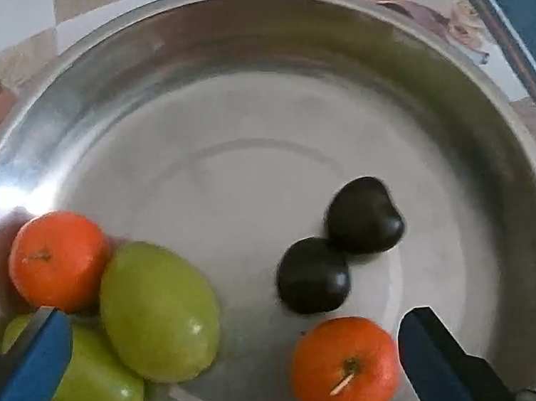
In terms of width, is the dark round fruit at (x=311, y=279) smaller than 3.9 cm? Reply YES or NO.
YES
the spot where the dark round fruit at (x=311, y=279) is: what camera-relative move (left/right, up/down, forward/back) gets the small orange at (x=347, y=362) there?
0.9 cm left / 2.3 cm up / 1.6 cm forward
